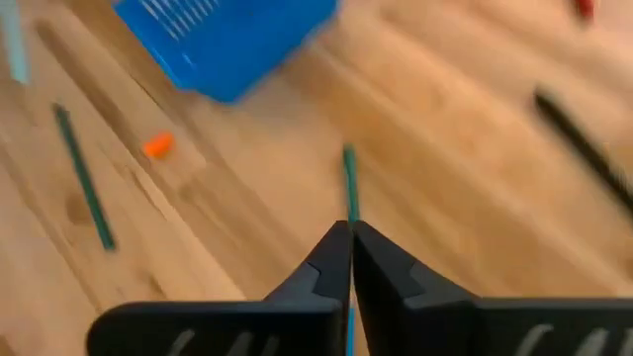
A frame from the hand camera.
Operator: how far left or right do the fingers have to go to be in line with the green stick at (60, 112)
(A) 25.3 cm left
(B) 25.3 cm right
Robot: A
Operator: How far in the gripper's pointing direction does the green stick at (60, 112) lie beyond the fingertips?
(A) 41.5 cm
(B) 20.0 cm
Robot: B
